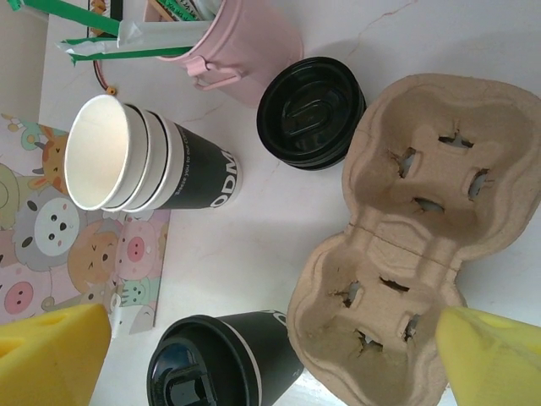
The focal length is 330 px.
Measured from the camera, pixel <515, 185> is 17.3cm away.
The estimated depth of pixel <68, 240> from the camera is 28.8cm.
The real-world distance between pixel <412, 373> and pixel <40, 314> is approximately 28.8cm.
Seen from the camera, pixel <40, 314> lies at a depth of 27.4cm.
